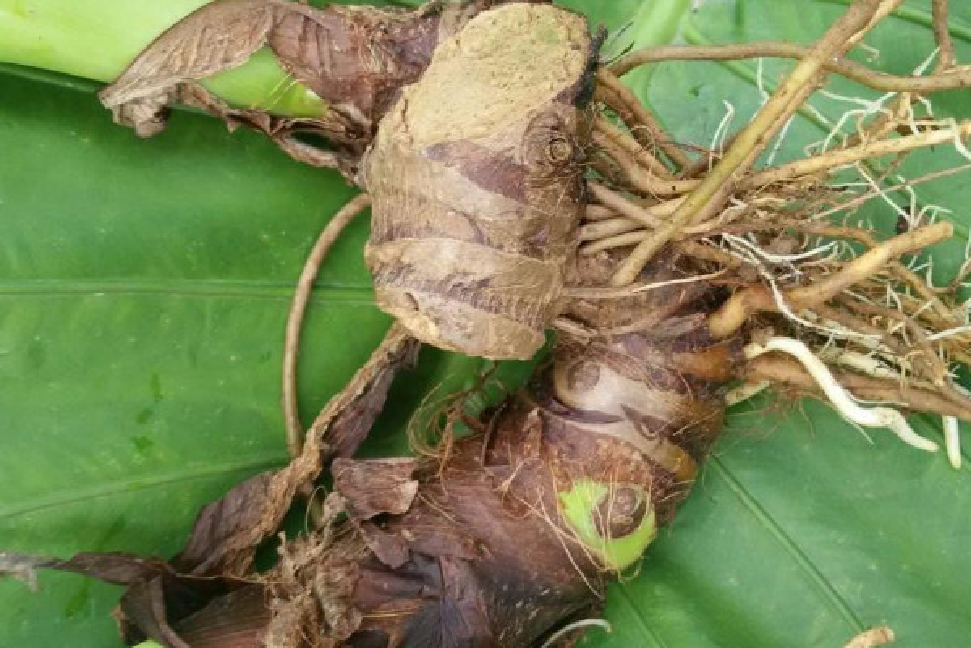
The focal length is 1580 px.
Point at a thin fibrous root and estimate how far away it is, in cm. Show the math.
Position in the image: (301, 310)
Opposite edges: (292, 456), (350, 200)
Span in pixels = sqrt((350 - 292)**2 + (456 - 200)**2) = 262 px
Physical span ~ 7.5 cm
Depth = focal length * physical span / span in pixels = 1580 * 7.5 / 262 = 45.2 cm
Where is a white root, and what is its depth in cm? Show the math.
Position in the image: (842, 394)
Opposite edges: (751, 344), (936, 451)
Span in pixels = sqrt((936 - 751)**2 + (451 - 344)**2) = 214 px
Physical span ~ 5.4 cm
Depth = focal length * physical span / span in pixels = 1580 * 5.4 / 214 = 39.9 cm
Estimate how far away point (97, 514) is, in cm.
43.0
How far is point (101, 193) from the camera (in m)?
0.436
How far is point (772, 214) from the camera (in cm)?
40.3
